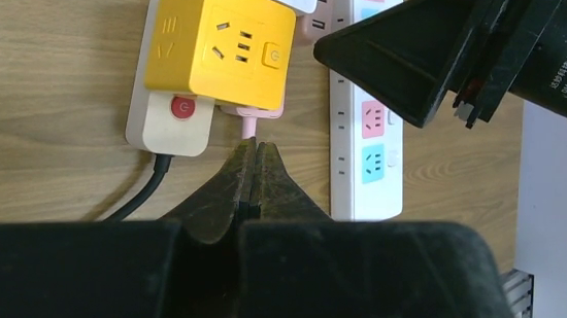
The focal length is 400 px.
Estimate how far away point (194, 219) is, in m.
0.079
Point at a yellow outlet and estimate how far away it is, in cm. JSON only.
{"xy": [222, 38], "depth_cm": 20.0}
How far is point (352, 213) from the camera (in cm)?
36.5
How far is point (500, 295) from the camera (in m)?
0.032
